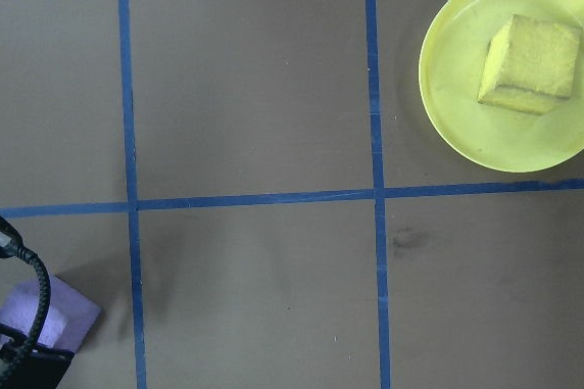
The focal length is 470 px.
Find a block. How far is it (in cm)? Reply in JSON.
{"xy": [528, 77], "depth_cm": 38.7}
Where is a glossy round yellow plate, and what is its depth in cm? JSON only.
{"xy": [500, 138], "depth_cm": 44.4}
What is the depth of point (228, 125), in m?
0.457
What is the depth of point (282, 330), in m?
0.465
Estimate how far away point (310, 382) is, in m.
0.466
